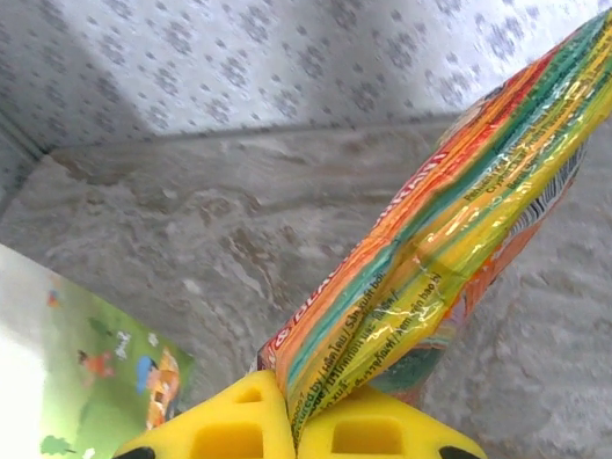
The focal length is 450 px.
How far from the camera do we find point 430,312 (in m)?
0.075

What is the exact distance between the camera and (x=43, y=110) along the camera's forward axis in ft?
2.588

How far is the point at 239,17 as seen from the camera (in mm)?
560

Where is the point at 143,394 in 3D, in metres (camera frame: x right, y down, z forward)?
(-0.148, 0.150, 0.406)

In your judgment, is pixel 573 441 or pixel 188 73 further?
pixel 188 73

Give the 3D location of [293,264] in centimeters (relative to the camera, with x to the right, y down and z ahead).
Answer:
(-1.5, 4.2, 53.9)

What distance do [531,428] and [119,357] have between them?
35.1cm

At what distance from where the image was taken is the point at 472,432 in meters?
0.389

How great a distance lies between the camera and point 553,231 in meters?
0.472

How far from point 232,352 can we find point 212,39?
1.322 feet

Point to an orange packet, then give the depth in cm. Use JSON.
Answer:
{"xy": [464, 226], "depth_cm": 7.3}

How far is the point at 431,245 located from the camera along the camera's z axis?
75 millimetres

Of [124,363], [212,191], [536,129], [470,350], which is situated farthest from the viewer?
[212,191]

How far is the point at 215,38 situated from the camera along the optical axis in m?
0.593

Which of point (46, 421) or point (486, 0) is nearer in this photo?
point (46, 421)

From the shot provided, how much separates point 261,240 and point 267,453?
51.4 cm

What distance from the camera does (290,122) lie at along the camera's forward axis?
690mm

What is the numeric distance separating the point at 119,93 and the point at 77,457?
0.565 m
